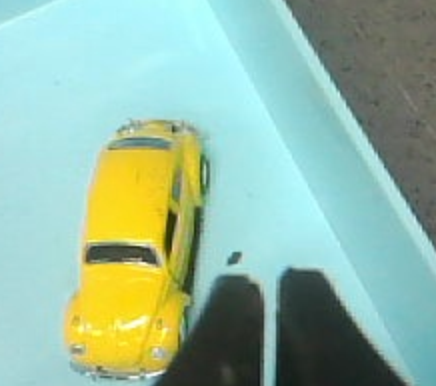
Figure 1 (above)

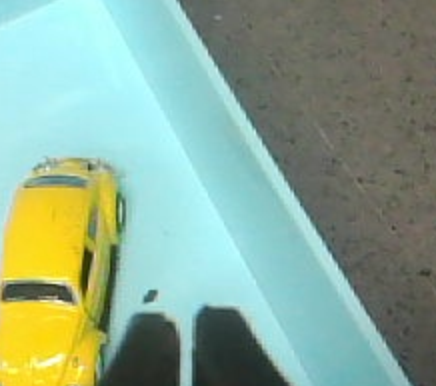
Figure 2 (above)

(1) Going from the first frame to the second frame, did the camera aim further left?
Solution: no
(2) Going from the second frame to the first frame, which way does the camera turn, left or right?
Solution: left
